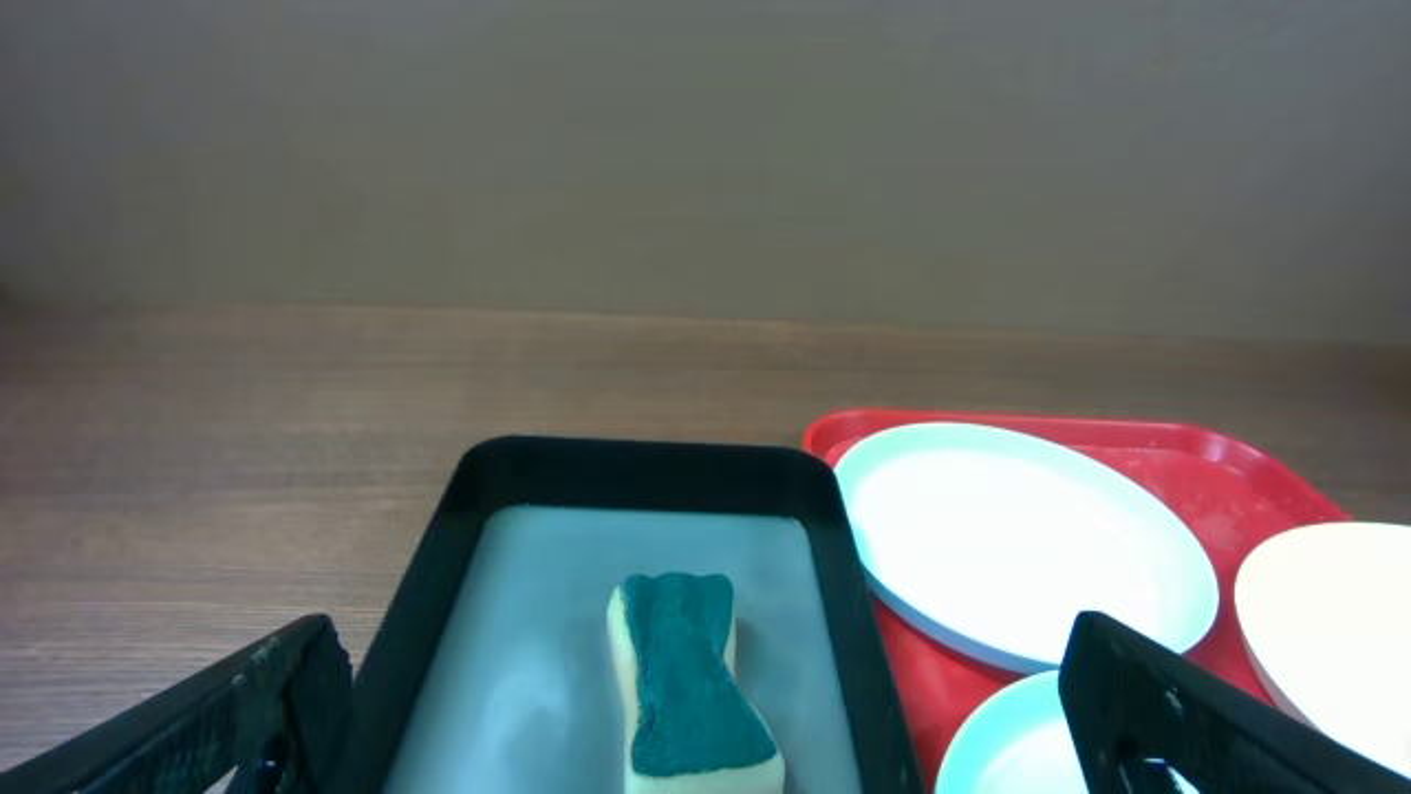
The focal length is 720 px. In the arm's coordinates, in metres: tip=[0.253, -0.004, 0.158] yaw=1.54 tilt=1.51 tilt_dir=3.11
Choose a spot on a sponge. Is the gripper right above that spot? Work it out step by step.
Sponge: at (697, 750)
Where the gripper would land: below the image
Offset right in the image ≈ 0.006 m
Offset up in the image ≈ 0.082 m
Image right, in the arm's axes = (cos(yaw), sin(yaw)) = (cos(1.54), sin(1.54)) = (0.031, 1.000)
Image up, in the arm's axes = (-sin(yaw), cos(yaw)) = (-1.000, 0.031)
Move = offset right * image right + offset up * image up = 0.006 * (0.031, 1.000) + 0.082 * (-1.000, 0.031) = (-0.082, 0.009) m
Goal = tip + move = (0.253, -0.004) + (-0.082, 0.009) = (0.171, 0.005) m
Distance to move = sqrt((-0.082)^2 + 0.009^2) = 0.082 m
Lined up (within 0.02 m)? 0.082 >= 0.02, so no
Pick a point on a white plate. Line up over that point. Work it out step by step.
White plate: at (1010, 537)
Where the gripper would land: below the image
Offset right in the image ≈ 0.174 m
Offset up in the image ≈ 0.232 m
Image right, in the arm's axes = (cos(yaw), sin(yaw)) = (cos(1.54), sin(1.54)) = (0.031, 1.000)
Image up, in the arm's axes = (-sin(yaw), cos(yaw)) = (-1.000, 0.031)
Move = offset right * image right + offset up * image up = 0.174 * (0.031, 1.000) + 0.232 * (-1.000, 0.031) = (-0.227, 0.181) m
Goal = tip + move = (0.253, -0.004) + (-0.227, 0.181) = (0.026, 0.177) m
Distance to move = sqrt((-0.227)^2 + 0.181^2) = 0.290 m
Lined up before the move (within 0.02 m)? 0.290 >= 0.02, so no
